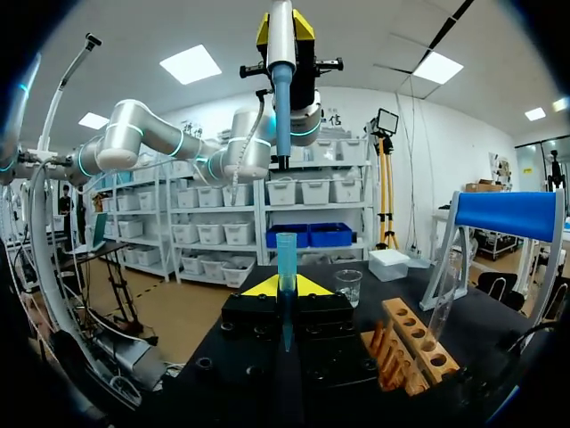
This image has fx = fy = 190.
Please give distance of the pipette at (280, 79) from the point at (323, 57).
It comes to 2.26 m.
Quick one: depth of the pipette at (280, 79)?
Maybe 0.12 m.
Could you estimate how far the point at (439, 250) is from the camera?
2.14 m, roughly.
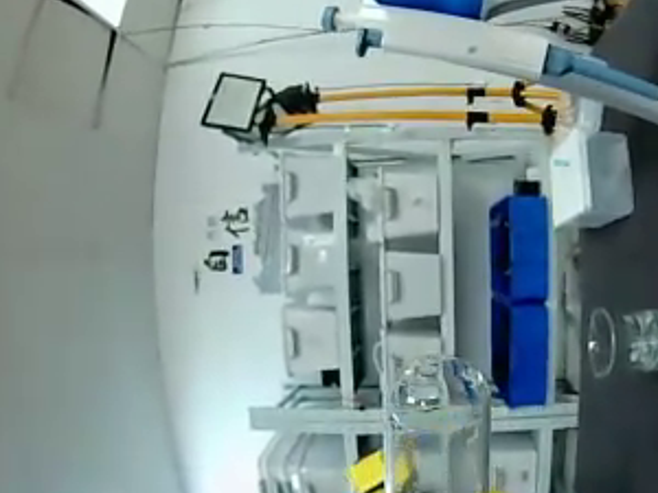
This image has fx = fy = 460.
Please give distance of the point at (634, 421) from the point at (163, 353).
It comes to 2.68 m.
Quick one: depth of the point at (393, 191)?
Maybe 1.77 m.
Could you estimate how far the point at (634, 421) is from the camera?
0.41 m, roughly.
